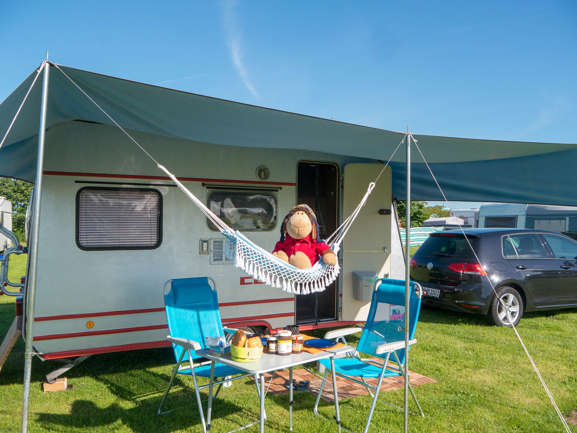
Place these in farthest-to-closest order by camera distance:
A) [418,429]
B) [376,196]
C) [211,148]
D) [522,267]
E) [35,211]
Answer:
[522,267], [376,196], [211,148], [418,429], [35,211]

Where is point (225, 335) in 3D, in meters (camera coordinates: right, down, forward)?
(-0.59, 1.11, 4.04)

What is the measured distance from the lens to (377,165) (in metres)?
5.00

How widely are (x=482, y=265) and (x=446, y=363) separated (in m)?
1.81

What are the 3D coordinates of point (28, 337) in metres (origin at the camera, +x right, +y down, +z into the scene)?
(-1.21, 0.56, 2.03)

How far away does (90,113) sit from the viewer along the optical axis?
3258 millimetres

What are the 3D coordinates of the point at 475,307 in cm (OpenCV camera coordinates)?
(245, 119, 570)

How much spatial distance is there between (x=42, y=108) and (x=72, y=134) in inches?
70.6

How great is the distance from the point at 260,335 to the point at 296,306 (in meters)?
0.53

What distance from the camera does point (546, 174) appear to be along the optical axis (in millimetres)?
4473

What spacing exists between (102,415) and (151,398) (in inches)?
16.7

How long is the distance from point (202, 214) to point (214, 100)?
5.83 ft

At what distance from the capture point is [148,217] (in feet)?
13.4

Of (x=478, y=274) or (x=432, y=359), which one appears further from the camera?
(x=478, y=274)

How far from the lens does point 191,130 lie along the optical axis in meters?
3.41

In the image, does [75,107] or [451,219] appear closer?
[75,107]

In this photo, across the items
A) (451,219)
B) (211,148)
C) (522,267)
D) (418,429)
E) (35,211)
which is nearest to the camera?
(35,211)

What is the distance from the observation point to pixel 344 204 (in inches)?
197

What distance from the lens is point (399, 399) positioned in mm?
3635

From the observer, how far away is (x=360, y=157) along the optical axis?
4.93m

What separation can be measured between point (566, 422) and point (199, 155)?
3.78 m

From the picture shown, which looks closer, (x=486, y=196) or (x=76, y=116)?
(x=76, y=116)

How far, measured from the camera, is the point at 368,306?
5.08m
